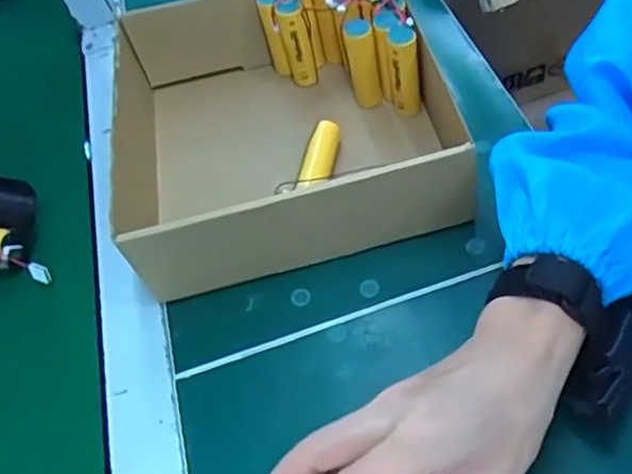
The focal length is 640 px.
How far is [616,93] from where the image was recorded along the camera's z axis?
1.118ft

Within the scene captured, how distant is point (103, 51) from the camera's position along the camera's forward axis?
0.658 m

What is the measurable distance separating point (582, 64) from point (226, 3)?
0.300 metres

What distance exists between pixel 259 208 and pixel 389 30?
182 millimetres

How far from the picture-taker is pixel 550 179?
1.100 feet

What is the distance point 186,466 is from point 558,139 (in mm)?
286

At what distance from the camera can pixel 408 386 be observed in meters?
0.291

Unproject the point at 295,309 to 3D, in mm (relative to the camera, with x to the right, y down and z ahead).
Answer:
(-13, 47, 431)

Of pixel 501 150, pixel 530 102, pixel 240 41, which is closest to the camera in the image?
pixel 501 150

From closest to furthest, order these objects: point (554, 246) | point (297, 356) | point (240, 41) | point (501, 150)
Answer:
1. point (554, 246)
2. point (501, 150)
3. point (297, 356)
4. point (240, 41)

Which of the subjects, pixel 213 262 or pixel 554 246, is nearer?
pixel 554 246

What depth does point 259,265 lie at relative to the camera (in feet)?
1.439

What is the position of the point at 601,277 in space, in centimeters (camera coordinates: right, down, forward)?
(14.9, 2.1, 32.0)

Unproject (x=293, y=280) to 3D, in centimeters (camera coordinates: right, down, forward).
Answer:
(-1.5, 3.0, 44.7)

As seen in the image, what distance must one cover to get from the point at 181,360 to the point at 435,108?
0.921 feet

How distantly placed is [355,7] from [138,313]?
0.906 feet

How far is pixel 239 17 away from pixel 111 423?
13.10 inches

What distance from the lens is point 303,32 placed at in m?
0.517

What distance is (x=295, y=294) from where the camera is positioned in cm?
44.0

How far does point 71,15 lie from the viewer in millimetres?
667

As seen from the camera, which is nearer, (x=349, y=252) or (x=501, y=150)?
(x=501, y=150)

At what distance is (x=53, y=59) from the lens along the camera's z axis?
2.118 ft

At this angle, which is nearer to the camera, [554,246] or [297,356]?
[554,246]
